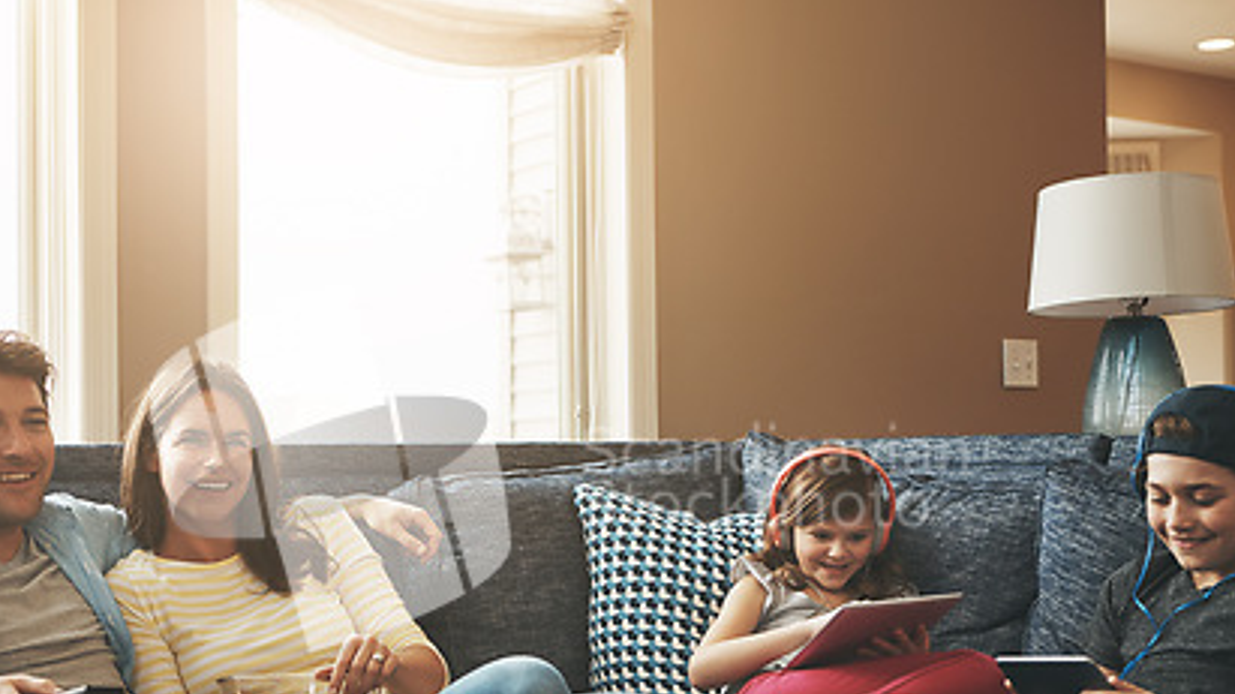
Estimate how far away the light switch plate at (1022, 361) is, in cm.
390.4
